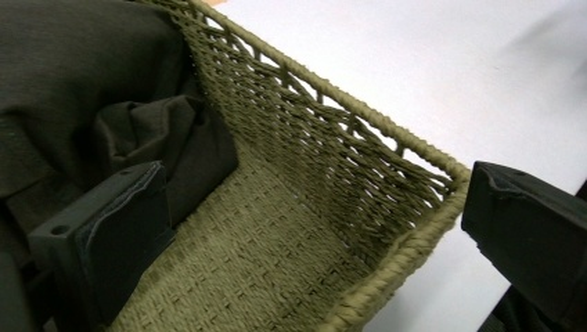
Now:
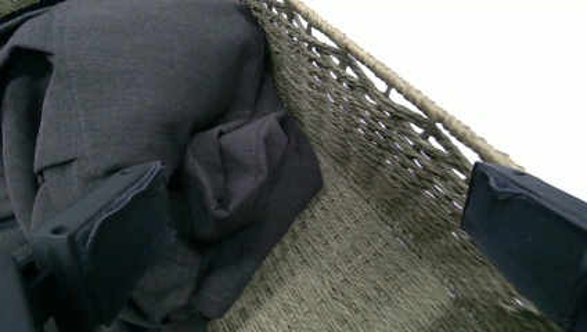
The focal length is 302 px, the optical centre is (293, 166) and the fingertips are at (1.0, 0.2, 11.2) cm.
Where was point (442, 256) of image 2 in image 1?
[340, 214]
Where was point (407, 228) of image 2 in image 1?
[310, 194]
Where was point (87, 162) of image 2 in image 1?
out of view
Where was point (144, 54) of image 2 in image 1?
[56, 29]
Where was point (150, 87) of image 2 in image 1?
[58, 53]
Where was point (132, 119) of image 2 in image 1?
[37, 74]
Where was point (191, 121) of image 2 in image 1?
[100, 87]
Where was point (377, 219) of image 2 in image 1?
[285, 189]
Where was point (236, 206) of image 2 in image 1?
[134, 155]
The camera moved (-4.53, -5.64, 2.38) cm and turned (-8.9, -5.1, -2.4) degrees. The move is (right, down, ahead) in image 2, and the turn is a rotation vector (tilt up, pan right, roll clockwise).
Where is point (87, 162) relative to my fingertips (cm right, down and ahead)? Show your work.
Same point in image 1: out of view, so can't triangulate
Estimated depth: about 12.5 cm
Right of the camera = (x - centre x) * depth / focal length = (87 - 293) * 12.5 / 302 = -8.5 cm
Down from the camera = (y - centre y) * depth / focal length = (162 - 166) * 12.5 / 302 = -0.2 cm
Offset = (right, down, depth) - fingertips = (-8.5, -0.2, 12.5) - (1.0, 0.2, 11.2) = (-9.5, -0.4, 1.3) cm
Between the fingers? no
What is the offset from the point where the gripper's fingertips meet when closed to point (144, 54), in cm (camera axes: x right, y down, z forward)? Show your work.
Same point in image 1: (56, 29)
Lens distortion: small
With the camera's turn undone = (56, 29) rotated by (8.9, 5.1, 2.4) degrees = (85, -31)
Disparity in y = -31 - 54 = -85 px
Pixels from centre = -31 - 166 = -197 px
Depth = (focal length * move down - pixels from centre * move ahead) / disparity = (302 * (-5.64) - (-197) * 2.38) / (-85) = (-1703.28 - (-468.86)) / (-85) = -1234.42 / (-85) = 14.5 cm
Right of the camera = (x - centre x) * depth / focal length = (144 - 293) * 14.5 / 302 = -7.2 cm
Down from the camera = (y - centre y) * depth / focal length = (54 - 166) * 14.5 / 302 = -5.4 cm
Offset = (right, down, depth) - fingertips = (-7.2, -5.4, 14.5) - (1.0, 0.2, 11.2) = (-8.2, -5.6, 3.3) cm
Between the fingers? no
